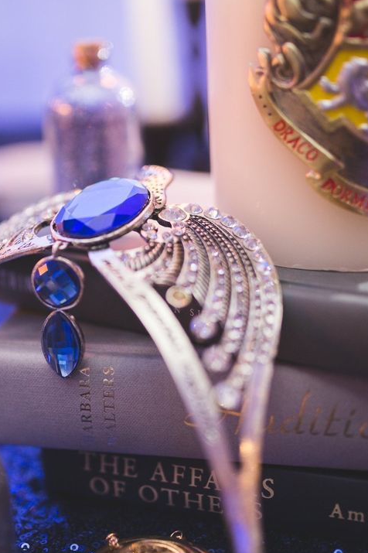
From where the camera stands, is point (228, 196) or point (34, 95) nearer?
point (228, 196)

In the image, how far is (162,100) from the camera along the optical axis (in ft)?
3.78

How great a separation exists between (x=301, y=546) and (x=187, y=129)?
0.67m

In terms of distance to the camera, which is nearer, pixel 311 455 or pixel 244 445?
pixel 244 445

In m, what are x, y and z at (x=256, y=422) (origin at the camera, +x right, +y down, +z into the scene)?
(0.03, 0.05, 0.29)

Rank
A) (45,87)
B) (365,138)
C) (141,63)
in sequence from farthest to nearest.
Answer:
(45,87)
(141,63)
(365,138)

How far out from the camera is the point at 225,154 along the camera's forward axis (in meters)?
0.41

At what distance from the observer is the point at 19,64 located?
1.58 metres

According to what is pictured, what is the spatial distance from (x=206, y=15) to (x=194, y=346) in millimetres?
167

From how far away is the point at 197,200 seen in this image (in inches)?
22.0

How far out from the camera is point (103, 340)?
15.8 inches

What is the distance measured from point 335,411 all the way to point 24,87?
4.42ft

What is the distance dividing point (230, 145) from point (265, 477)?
166mm

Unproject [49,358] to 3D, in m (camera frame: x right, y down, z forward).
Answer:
(-0.07, 0.04, 0.39)

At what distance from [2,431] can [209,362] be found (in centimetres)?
16

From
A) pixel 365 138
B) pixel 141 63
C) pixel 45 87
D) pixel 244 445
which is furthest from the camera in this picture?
pixel 45 87

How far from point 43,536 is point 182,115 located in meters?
0.72

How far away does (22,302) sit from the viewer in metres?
0.46

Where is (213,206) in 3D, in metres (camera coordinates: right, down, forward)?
(0.02, -0.04, 0.43)

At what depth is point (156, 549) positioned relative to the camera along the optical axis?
1.15 feet

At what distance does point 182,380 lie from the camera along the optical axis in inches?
11.2

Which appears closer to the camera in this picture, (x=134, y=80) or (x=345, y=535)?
(x=345, y=535)

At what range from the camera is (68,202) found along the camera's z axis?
39cm
